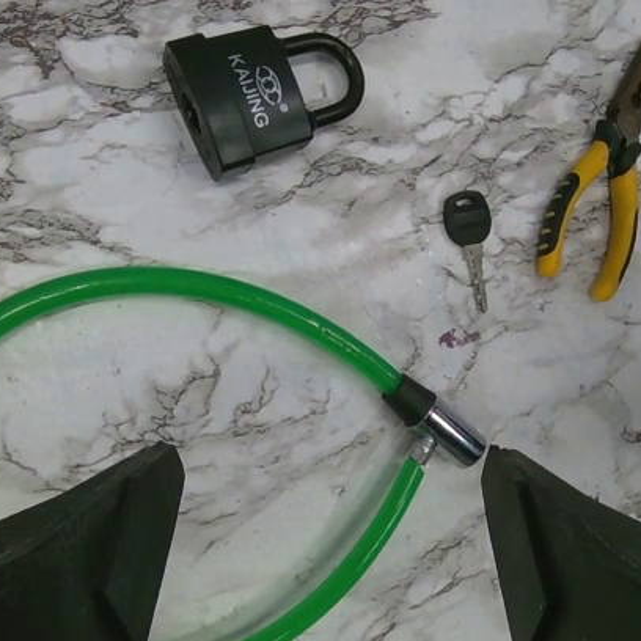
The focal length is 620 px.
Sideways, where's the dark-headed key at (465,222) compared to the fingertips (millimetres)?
Right by 63mm
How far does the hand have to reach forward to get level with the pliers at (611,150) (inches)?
Around 9.5in
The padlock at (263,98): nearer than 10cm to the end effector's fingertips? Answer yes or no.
No
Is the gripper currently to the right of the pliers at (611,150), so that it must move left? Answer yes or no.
No
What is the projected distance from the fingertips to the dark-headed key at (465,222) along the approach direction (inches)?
Around 7.6in
